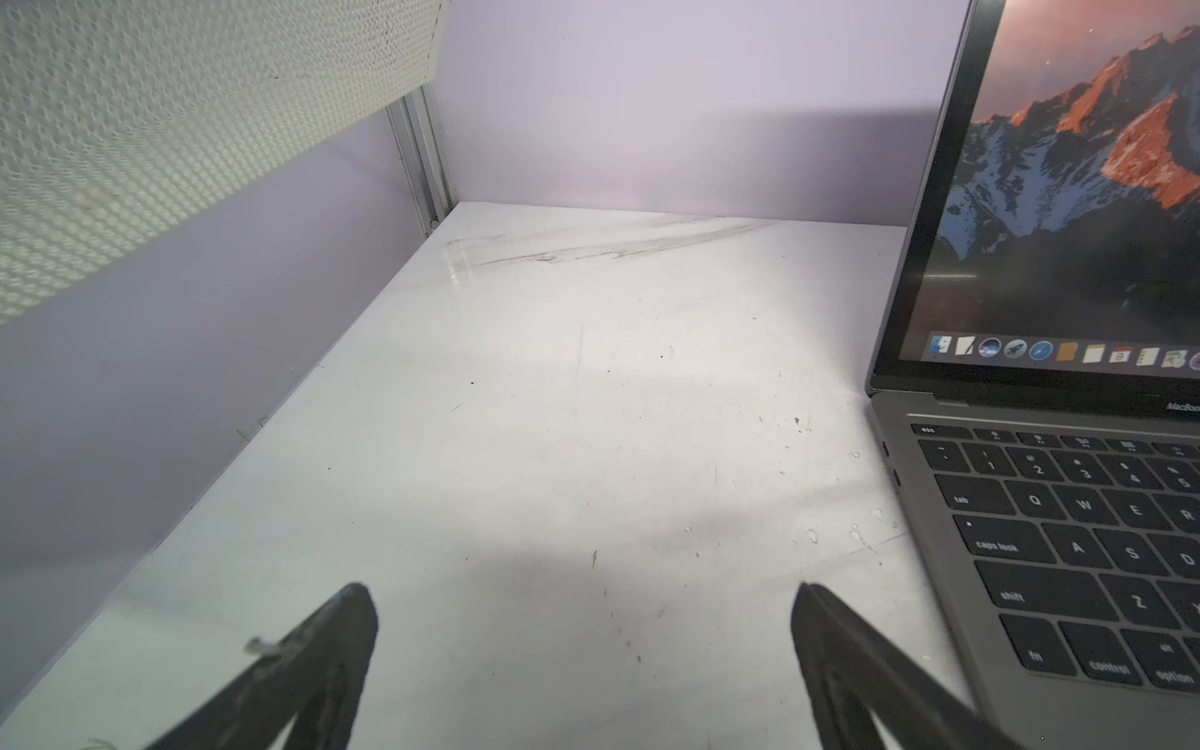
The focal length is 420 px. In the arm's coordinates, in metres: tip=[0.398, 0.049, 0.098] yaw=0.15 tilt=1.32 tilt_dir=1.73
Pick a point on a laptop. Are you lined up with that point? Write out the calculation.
Laptop: at (1035, 379)
Spot straight below the gripper: (601, 707)
Offset right in the picture ≈ 0.224 m
Offset up in the picture ≈ 0.117 m
Picture right, in the arm's axes = (cos(yaw), sin(yaw)) = (cos(0.15), sin(0.15)) = (0.989, 0.149)
Picture up, in the arm's axes = (-sin(yaw), cos(yaw)) = (-0.149, 0.989)
Move = offset right × picture right + offset up × picture up = 0.224 × (0.989, 0.149) + 0.117 × (-0.149, 0.989) = (0.204, 0.149) m
Goal = tip + move = (0.398, 0.049) + (0.204, 0.149) = (0.602, 0.198) m
Length of the move = √(0.204² + 0.149²) = 0.253 m
Lined up (within 0.02 m)? 0.253 ≥ 0.02, so no
